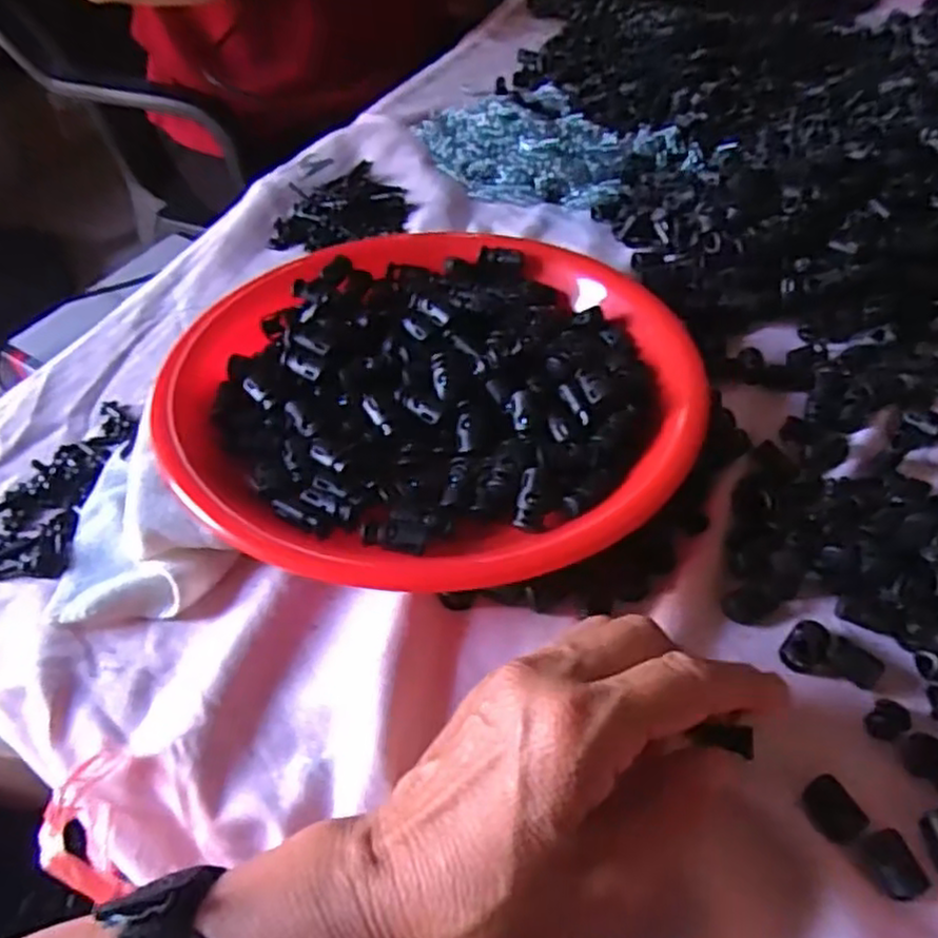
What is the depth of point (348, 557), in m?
0.360
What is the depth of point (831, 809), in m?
0.257
